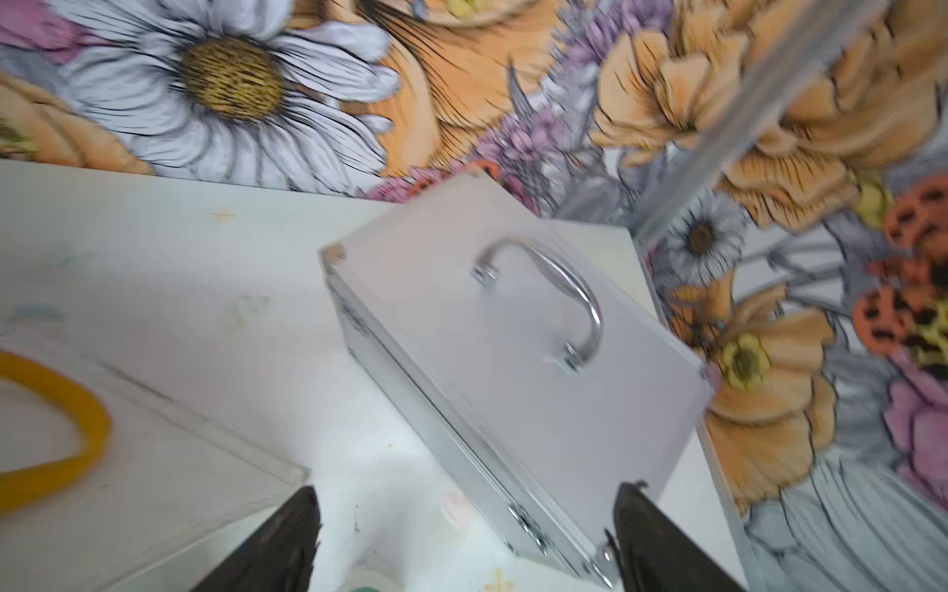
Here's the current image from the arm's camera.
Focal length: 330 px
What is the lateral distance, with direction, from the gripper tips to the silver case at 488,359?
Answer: 0.5 inches right
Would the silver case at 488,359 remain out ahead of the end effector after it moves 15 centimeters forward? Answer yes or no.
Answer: no
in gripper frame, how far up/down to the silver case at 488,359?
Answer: 1.5 inches down
